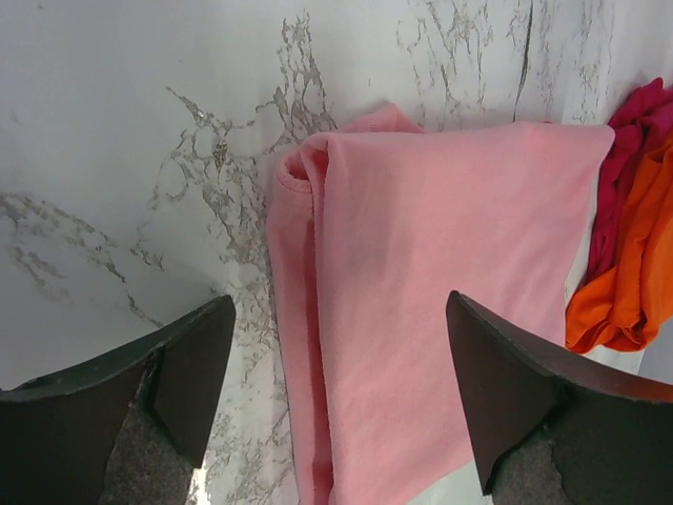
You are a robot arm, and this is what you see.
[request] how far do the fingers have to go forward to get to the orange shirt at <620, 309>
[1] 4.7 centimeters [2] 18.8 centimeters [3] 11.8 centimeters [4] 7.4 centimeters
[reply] [3]
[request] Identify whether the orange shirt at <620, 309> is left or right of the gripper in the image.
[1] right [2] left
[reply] [1]
